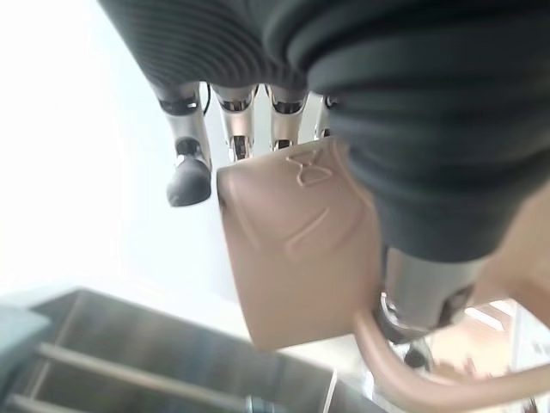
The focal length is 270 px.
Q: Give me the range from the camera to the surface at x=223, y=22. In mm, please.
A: I'd say 63 millimeters.
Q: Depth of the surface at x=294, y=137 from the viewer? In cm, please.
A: Its depth is about 15.9 centimeters.
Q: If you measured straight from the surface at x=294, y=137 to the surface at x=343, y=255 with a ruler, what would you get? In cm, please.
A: Around 9.5 centimeters, point to point.
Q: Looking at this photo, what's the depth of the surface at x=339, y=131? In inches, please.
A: The depth is 2.5 inches.
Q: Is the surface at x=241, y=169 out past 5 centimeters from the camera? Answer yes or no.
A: yes
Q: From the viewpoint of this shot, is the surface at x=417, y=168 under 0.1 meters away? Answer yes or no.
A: yes
